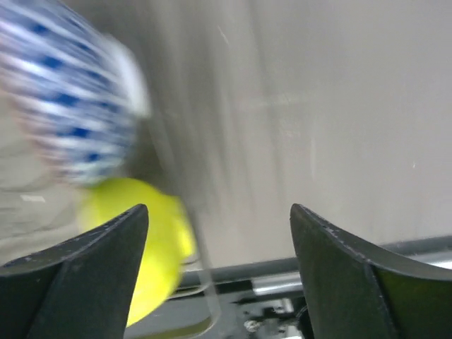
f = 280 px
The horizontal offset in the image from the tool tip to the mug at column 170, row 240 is 3.6cm to the left.
